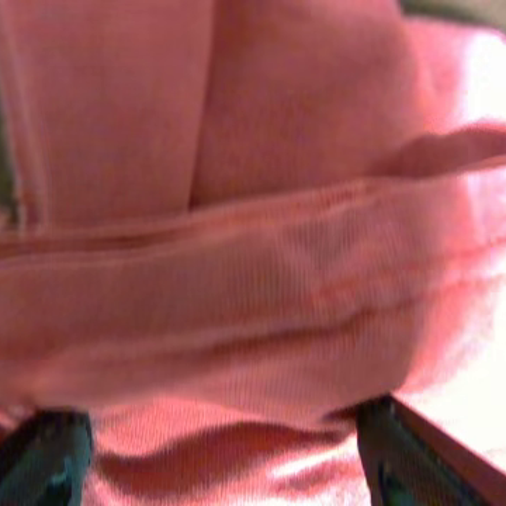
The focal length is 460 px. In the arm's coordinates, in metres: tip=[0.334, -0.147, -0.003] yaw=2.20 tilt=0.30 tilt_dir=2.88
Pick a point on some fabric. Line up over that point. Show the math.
Fabric: pixel (343, 198)
Going straight down, the gripper lands at: (217, 407)
Offset right in the image ~ 0.027 m
Offset up in the image ~ 0.044 m
Image right, in the arm's axes = (cos(yaw), sin(yaw)) = (cos(2.20), sin(2.20)) = (-0.589, 0.808)
Image up, in the arm's axes = (-sin(yaw), cos(yaw)) = (-0.808, -0.589)
Move = offset right * image right + offset up * image up = 0.027 * (-0.589, 0.808) + 0.044 * (-0.808, -0.589) = (-0.051, -0.004) m
Goal = tip + move = (0.334, -0.147) + (-0.051, -0.004) = (0.283, -0.151) m
Distance to move = sqrt((-0.051)**2 + (-0.004)**2) = 0.051 m
Lined up to begin with (within 0.02 m)? 0.051 >= 0.02, so no
